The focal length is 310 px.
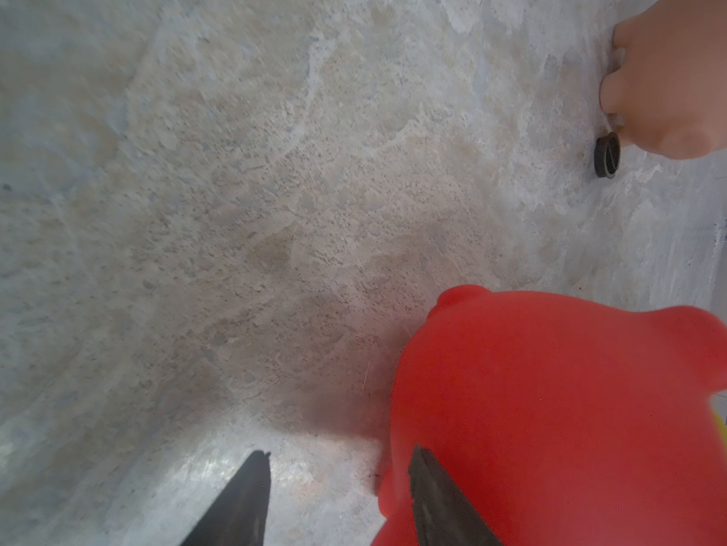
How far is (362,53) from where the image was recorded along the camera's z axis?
0.129 meters

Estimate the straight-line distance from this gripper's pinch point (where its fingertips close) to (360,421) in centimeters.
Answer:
4.8

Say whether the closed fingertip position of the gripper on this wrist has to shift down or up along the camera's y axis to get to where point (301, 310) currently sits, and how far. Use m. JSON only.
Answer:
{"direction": "up", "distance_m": 0.040}

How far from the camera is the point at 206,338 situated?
0.322 feet

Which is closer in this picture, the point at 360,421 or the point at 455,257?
the point at 360,421

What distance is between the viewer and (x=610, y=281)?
31.5 centimetres

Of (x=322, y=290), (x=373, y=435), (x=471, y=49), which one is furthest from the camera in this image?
(x=471, y=49)

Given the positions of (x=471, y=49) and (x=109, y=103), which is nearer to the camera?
(x=109, y=103)

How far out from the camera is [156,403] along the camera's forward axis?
0.090 meters

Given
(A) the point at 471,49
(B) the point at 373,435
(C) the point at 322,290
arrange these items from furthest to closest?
(A) the point at 471,49 → (B) the point at 373,435 → (C) the point at 322,290

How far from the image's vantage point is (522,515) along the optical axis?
7.6 centimetres

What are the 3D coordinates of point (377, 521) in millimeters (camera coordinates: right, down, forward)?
(7, 117, 149)

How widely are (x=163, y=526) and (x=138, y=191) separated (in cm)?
10.0

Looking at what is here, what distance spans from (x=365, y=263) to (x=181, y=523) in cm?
11.1

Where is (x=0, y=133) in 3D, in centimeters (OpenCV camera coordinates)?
(-8.8, -3.2, 6.9)

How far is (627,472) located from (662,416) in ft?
0.060

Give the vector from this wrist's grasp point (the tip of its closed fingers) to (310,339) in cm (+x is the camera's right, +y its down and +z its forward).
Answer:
(-1.5, -2.9, 2.9)

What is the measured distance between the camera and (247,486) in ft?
0.238

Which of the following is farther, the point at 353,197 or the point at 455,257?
the point at 455,257

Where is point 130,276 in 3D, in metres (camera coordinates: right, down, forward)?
(-0.069, 0.001, 0.085)

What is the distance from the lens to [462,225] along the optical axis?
0.573ft

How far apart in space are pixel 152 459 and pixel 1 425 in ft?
0.124

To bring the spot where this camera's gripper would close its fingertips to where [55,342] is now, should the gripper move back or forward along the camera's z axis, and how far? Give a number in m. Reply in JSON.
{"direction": "back", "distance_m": 0.017}

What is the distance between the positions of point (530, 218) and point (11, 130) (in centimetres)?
24.7

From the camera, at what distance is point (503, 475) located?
0.265 ft

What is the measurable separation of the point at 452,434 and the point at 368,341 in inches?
2.24

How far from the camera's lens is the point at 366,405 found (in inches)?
5.54
